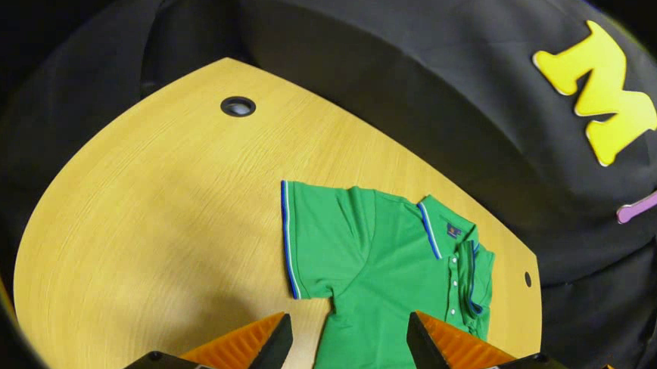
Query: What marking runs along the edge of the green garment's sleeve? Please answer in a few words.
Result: Blue and white stripes
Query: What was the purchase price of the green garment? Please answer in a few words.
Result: The photo cannot tell.
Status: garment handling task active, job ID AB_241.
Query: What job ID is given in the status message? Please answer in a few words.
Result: The job ID is AB_241.
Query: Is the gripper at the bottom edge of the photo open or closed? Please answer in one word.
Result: Open
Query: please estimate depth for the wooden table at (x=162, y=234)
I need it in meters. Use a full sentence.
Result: The depth of the wooden table at (x=162, y=234) is 0.181 m.
